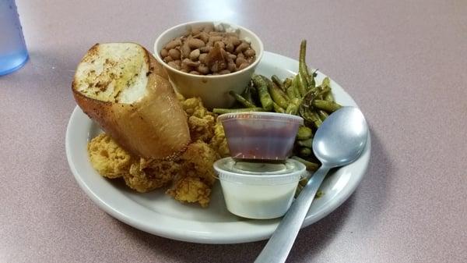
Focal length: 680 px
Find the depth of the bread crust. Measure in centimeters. Approx. 50.3 cm
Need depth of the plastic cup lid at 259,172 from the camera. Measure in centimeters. Approx. 50.2 cm
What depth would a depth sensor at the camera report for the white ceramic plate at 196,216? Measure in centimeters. Approx. 51.6 cm
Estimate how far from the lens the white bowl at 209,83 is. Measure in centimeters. Approx. 58.1 cm
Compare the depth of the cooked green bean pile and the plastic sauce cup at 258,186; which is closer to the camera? The plastic sauce cup
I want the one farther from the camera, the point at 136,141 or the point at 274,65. The point at 274,65
